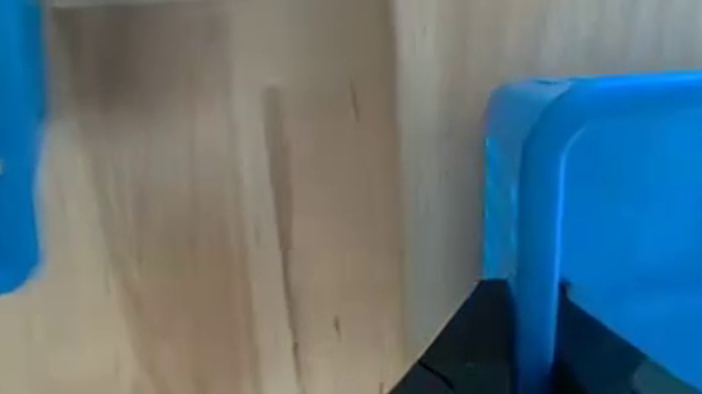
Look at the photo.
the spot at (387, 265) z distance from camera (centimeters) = 19.2
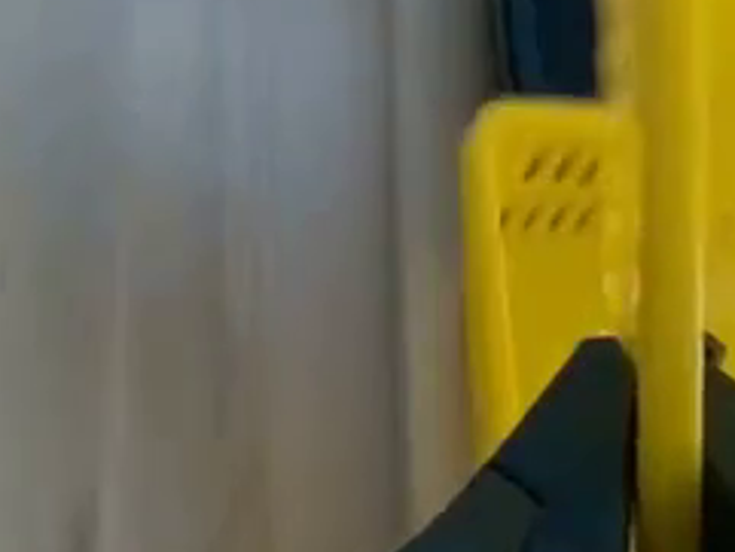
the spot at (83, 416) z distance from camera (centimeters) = 27.7
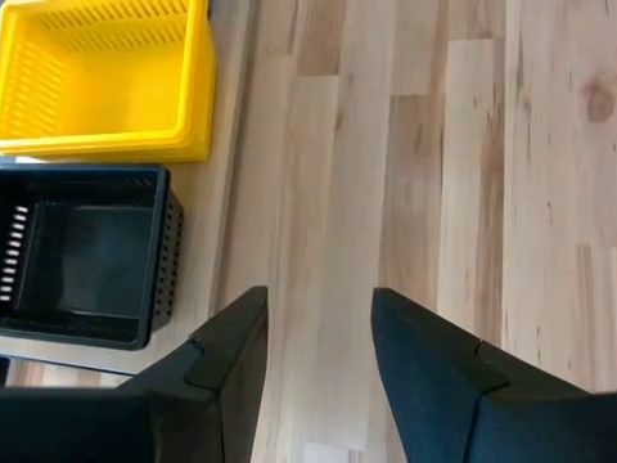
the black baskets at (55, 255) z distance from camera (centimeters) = 32.1
